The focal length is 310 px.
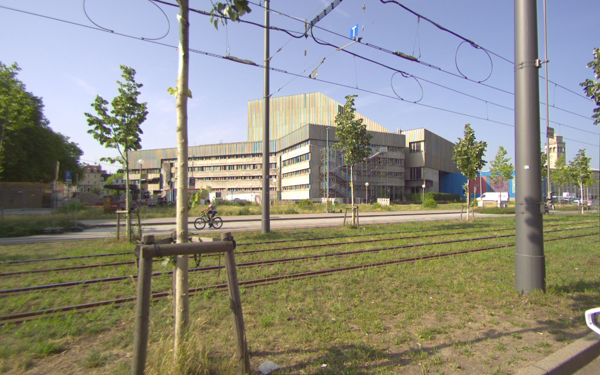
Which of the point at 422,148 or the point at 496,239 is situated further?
the point at 422,148

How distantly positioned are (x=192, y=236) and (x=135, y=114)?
473cm

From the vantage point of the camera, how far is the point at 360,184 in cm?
6400

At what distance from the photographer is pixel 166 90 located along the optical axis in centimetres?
238

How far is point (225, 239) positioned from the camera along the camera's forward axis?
10559 millimetres

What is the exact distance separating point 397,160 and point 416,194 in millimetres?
8982

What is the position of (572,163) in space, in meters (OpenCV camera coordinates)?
(28.01, -2.57, 31.85)

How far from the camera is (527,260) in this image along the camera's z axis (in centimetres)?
454

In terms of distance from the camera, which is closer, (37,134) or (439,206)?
(439,206)

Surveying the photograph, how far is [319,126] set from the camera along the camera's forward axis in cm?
6210

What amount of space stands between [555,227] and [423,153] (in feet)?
200

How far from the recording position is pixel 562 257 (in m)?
7.37

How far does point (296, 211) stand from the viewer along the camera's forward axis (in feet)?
94.2

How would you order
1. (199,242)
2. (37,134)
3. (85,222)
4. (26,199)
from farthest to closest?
(37,134) → (26,199) → (85,222) → (199,242)

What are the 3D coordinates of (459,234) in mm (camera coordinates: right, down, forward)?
(6281, 1711, 12268)

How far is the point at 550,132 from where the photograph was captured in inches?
183

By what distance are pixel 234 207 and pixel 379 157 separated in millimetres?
43285

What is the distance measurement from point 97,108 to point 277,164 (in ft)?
221

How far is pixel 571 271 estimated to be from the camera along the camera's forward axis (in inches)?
234

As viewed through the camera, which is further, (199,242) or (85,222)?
(85,222)

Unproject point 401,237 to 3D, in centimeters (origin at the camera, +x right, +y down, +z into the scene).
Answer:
(358, 165, 1108)

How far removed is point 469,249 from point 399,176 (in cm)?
6479

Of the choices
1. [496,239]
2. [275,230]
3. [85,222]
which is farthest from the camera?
[85,222]
